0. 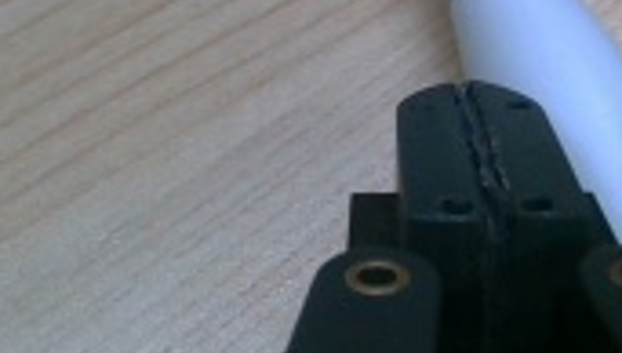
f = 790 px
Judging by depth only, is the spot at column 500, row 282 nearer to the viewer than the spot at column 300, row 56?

Yes.

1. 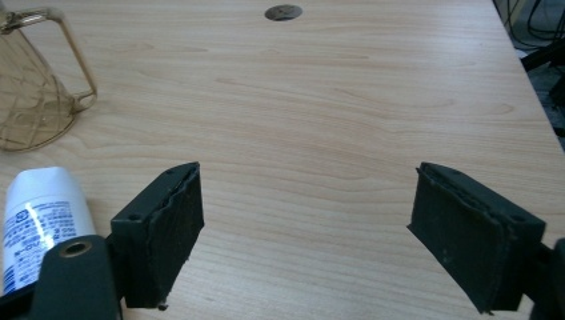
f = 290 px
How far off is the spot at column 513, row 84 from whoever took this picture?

The camera is separated from the spot at column 513, row 84 by 24.3 cm.

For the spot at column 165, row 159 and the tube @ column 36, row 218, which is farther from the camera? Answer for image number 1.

Of the spot at column 165, row 159 and the tube @ column 36, row 218, the one farther from the camera is the spot at column 165, row 159.

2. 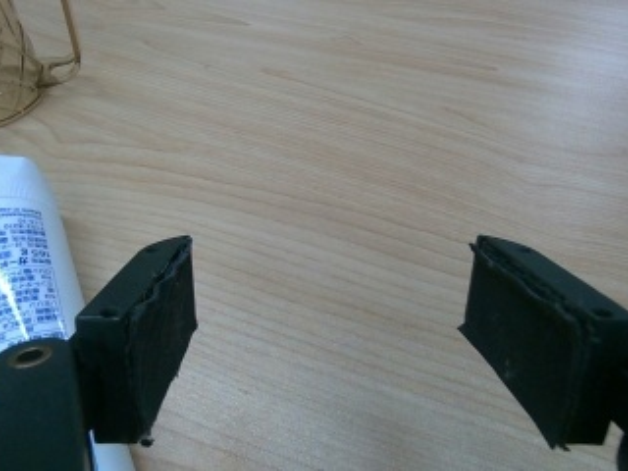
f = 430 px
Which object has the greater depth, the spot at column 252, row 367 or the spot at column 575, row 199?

Between the spot at column 575, row 199 and the spot at column 252, row 367, the one that lies farther from the camera is the spot at column 575, row 199.

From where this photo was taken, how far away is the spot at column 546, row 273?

Relative to the camera, the spot at column 546, row 273 sits at a depth of 8.2 cm.

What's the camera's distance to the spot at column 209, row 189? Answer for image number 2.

The distance from the camera to the spot at column 209, row 189 is 20.2 cm.

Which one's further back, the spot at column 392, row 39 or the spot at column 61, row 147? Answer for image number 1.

Comparing the spot at column 392, row 39 with the spot at column 61, row 147, the object at greater depth is the spot at column 392, row 39.

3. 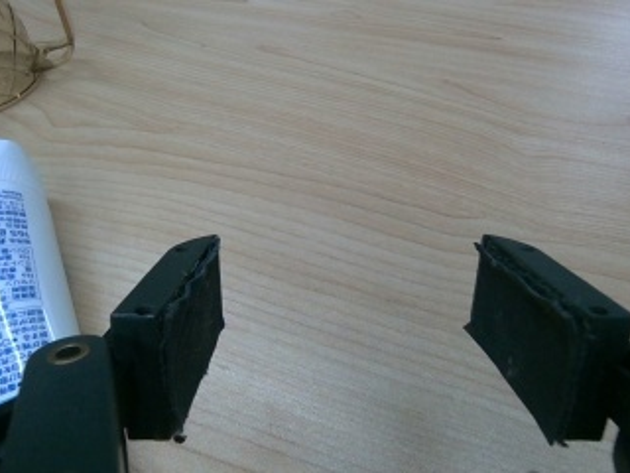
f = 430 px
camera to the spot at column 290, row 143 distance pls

Judging by eye, the spot at column 290, row 143 is 21.4 cm from the camera.

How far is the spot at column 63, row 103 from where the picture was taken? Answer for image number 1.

The range from the camera to the spot at column 63, row 103 is 24.8 cm.

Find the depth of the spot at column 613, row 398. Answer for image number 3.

The spot at column 613, row 398 appears at a camera distance of 6.9 cm.

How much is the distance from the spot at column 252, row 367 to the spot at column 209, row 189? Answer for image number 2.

The actual distance between the spot at column 252, row 367 and the spot at column 209, row 189 is close to 9.2 cm.

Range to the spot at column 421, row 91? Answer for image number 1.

Judging by eye, the spot at column 421, row 91 is 24.7 cm from the camera.

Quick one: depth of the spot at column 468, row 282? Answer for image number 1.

Seen from the camera, the spot at column 468, row 282 lies at a depth of 7.4 cm.

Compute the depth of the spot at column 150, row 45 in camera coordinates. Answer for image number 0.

The spot at column 150, row 45 sits 12.9 cm from the camera.

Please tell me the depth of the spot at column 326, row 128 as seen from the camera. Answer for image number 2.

The spot at column 326, row 128 sits 23.5 cm from the camera.

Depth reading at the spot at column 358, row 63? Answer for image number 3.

The camera sees the spot at column 358, row 63 at a depth of 25.3 cm.

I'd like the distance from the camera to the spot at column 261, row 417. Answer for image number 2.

In camera coordinates, the spot at column 261, row 417 has a depth of 13.9 cm.

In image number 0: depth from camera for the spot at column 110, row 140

The spot at column 110, row 140 sits 12.4 cm from the camera.

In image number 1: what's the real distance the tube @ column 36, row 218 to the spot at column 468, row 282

Going straight from the tube @ column 36, row 218 to the spot at column 468, row 282 covers 19.4 cm.

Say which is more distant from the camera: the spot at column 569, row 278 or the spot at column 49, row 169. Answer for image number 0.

Ranking the spot at column 569, row 278 and the spot at column 49, row 169 by depth, the farther comes out as the spot at column 49, row 169.

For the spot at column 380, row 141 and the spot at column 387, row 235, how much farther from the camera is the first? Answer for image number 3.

Compared with the spot at column 387, row 235, the spot at column 380, row 141 is farther from the lens by 3.5 cm.

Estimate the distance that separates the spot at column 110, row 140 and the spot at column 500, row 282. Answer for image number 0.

The spot at column 110, row 140 and the spot at column 500, row 282 sit about 7.0 cm from each other.

